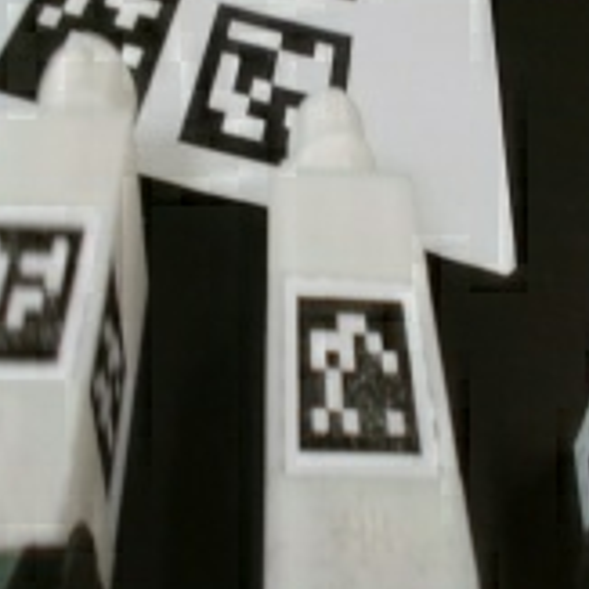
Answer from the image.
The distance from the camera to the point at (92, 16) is 19.1 cm.
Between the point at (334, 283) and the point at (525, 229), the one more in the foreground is the point at (334, 283).
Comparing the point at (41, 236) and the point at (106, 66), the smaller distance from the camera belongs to the point at (41, 236).
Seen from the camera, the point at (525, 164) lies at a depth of 17.2 cm.
